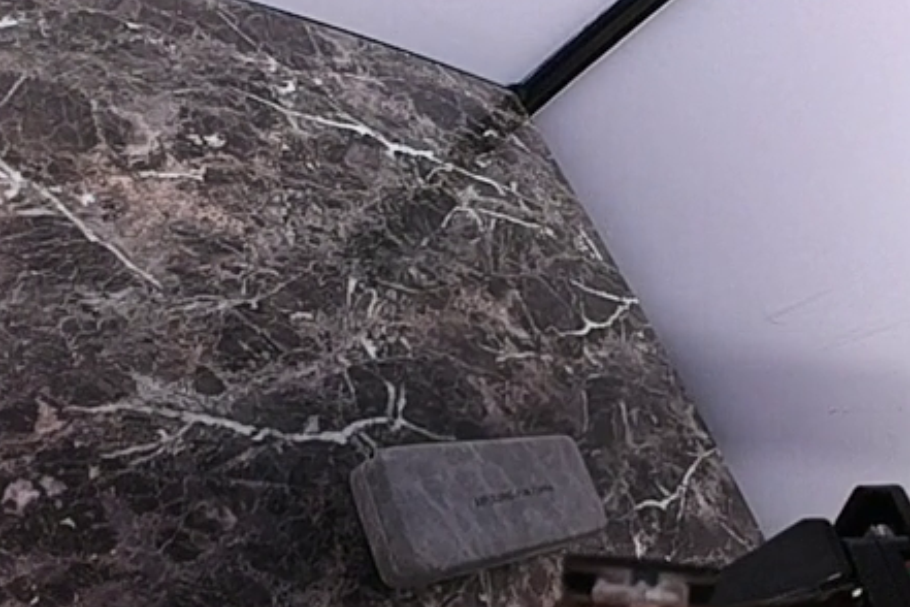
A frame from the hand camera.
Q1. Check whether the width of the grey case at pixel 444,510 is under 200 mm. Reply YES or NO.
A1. YES

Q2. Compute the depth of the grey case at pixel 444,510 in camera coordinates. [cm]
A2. Roughly 33.8 cm.

